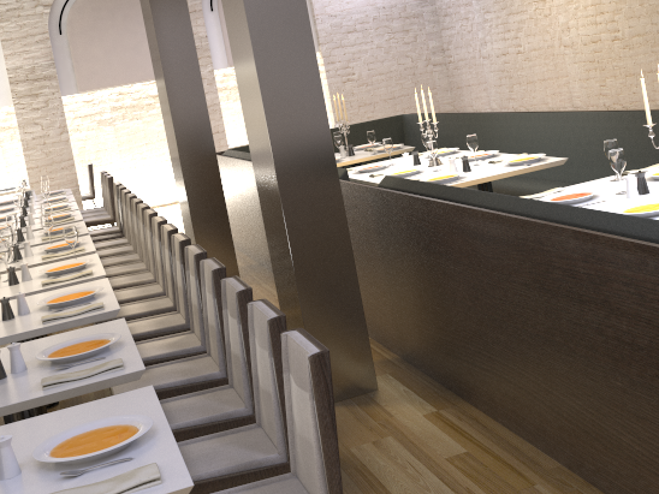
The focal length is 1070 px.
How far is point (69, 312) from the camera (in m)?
4.916
